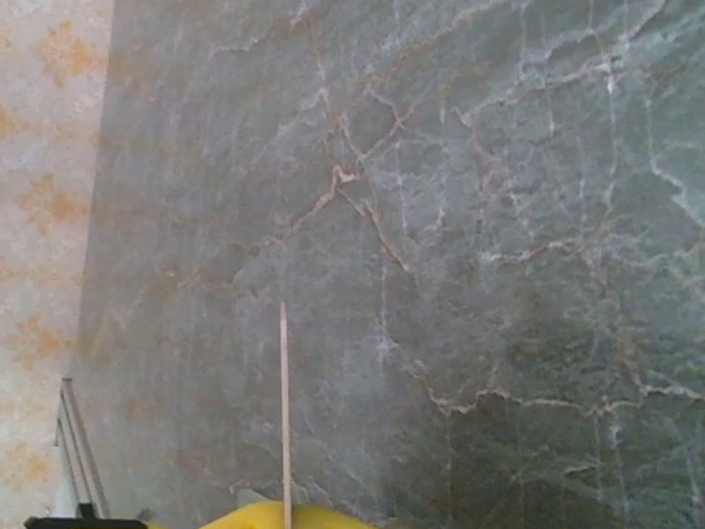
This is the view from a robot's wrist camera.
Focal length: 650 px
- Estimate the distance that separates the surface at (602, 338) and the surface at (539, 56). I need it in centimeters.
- 5.3 centimeters
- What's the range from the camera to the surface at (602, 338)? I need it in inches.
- 4.1 inches
